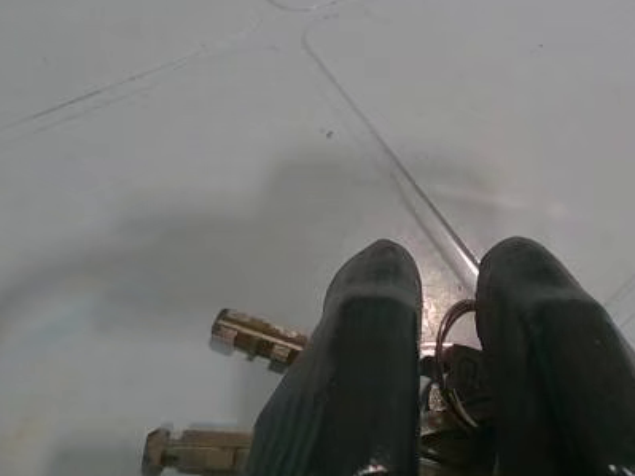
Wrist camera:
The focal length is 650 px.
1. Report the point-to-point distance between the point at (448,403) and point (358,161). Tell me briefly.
Roughly 58 mm in a straight line.
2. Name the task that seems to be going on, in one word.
Grasping
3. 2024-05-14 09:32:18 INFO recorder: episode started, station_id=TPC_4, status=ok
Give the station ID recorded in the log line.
TPC_4
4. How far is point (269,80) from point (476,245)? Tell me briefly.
Estimated: 64 mm.
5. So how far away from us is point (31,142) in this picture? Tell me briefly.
Looks like 143 mm.
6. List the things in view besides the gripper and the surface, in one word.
Hardware
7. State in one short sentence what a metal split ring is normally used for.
It is normally used to hold keys or other small items together.
